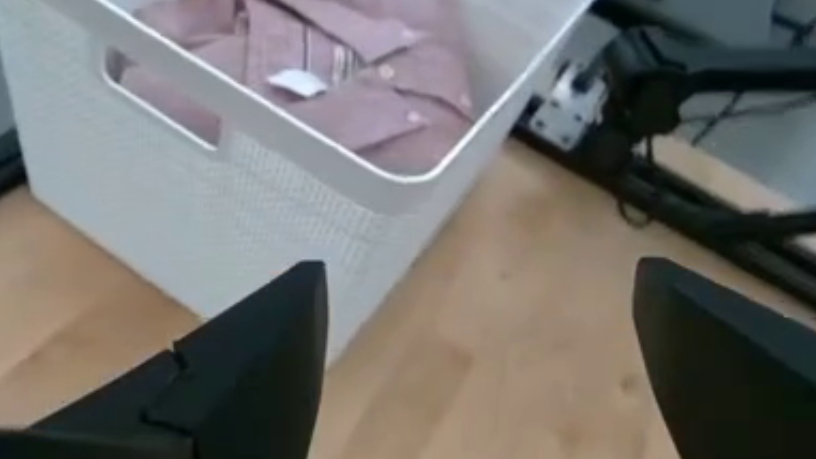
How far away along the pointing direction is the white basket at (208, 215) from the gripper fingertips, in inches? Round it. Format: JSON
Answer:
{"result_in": 10}
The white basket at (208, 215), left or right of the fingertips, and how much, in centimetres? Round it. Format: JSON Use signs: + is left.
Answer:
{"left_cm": 13}
